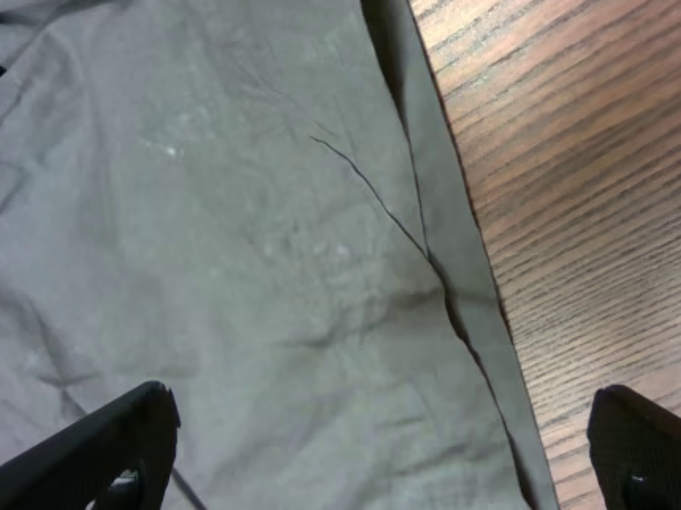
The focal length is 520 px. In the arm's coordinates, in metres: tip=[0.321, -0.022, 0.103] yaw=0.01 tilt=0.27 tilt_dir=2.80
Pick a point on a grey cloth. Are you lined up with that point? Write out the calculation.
Grey cloth: at (176, 217)
Spot straight below the gripper: (457, 220)
Gap right in the image ~ -0.127 m
Gap up in the image ~ -0.011 m
Image right, in the arm's axes = (cos(yaw), sin(yaw)) = (cos(0.01), sin(0.01)) = (1.000, 0.010)
Image up, in the arm's axes = (-sin(yaw), cos(yaw)) = (-0.010, 1.000)
Move = gap right * image right + gap up * image up = -0.127 * (1.000, 0.010) + (-0.011) * (-0.010, 1.000) = (-0.127, -0.012) m
New position = tip + move = (0.321, -0.022) + (-0.127, -0.012) = (0.194, -0.034) m
Distance to move = sqrt((-0.127)**2 + (-0.012)**2) = 0.128 m
Lined up (within 0.02 m)? 0.128 >= 0.02, so no
